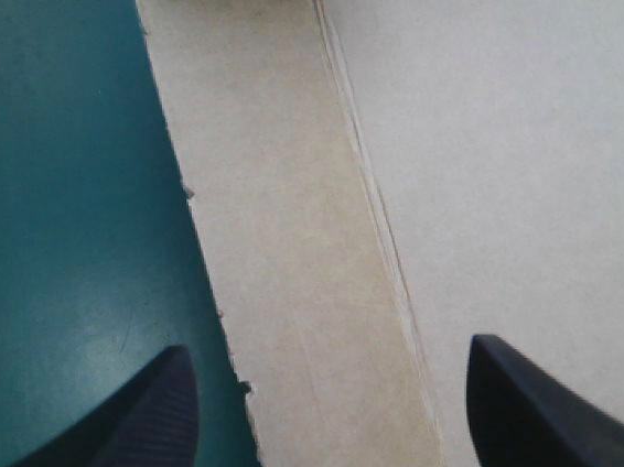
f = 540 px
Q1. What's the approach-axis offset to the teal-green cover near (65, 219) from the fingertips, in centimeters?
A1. Looks like 17.9 centimeters.

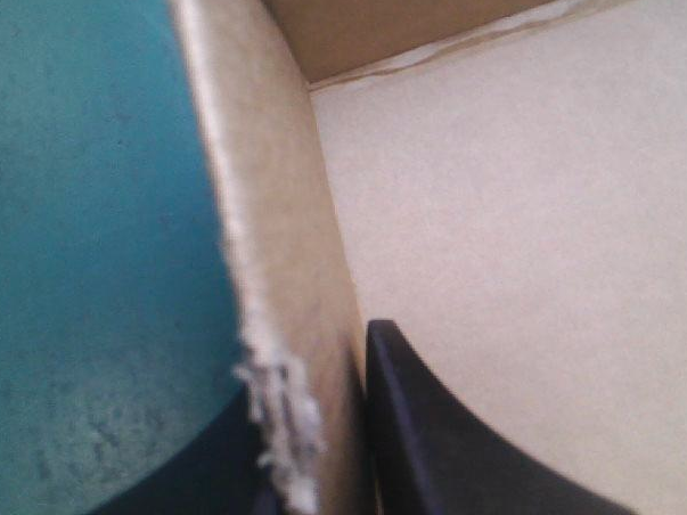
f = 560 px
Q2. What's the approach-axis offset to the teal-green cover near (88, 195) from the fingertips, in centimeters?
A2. Looks like 7.0 centimeters.

